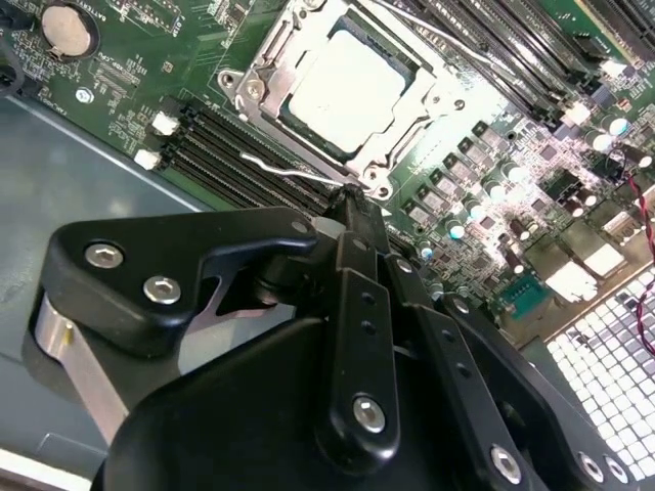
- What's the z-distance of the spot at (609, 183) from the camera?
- Roughly 21.2 centimeters from the viewpoint.
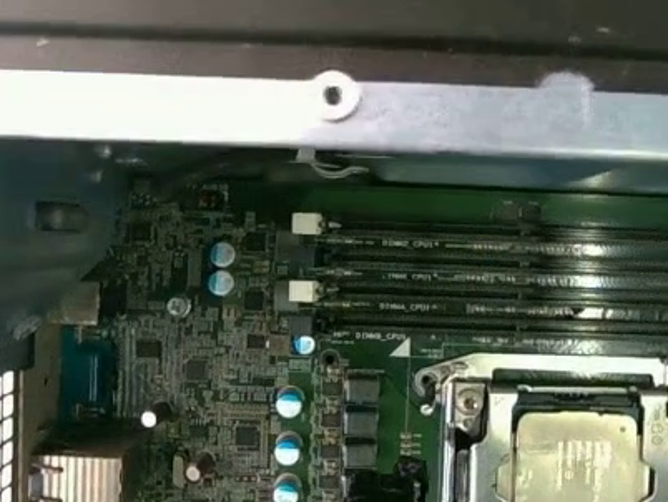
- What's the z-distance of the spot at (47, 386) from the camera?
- Roughly 19.5 centimeters from the viewpoint.
